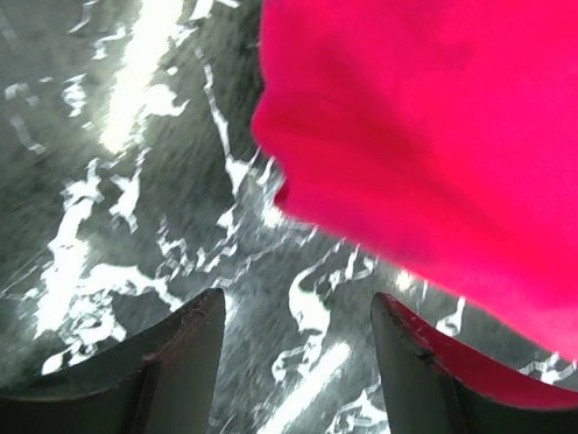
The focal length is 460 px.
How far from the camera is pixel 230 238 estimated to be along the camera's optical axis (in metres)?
0.175

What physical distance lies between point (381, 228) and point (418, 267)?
2.4cm

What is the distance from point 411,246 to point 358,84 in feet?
0.197

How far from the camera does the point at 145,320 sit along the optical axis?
198 mm

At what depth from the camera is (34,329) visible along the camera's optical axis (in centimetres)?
20.2

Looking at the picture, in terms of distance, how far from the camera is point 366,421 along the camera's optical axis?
233 mm

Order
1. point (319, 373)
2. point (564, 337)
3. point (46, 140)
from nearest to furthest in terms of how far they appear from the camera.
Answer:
point (46, 140)
point (564, 337)
point (319, 373)

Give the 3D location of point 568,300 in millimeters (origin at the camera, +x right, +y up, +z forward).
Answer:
(108, -32, 170)

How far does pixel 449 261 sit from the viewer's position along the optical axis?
6.45 inches

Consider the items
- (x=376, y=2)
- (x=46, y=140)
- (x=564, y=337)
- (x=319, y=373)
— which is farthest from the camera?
(x=319, y=373)

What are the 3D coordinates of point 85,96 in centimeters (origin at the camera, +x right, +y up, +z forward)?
(-6.4, 3.8, 14.8)

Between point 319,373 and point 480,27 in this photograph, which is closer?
point 480,27

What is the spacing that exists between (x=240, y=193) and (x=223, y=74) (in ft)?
0.136

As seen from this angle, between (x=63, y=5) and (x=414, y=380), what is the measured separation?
0.456 ft

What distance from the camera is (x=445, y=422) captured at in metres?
0.078

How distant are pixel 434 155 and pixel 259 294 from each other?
89 millimetres

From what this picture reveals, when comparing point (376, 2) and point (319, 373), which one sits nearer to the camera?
point (376, 2)

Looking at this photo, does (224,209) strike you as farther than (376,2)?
Yes

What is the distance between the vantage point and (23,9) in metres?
0.136

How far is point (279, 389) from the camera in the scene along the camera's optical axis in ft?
0.723

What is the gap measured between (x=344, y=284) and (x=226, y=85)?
9.0 centimetres

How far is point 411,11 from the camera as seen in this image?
0.129m

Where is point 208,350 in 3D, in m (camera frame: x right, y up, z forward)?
(-0.023, -0.038, 0.128)
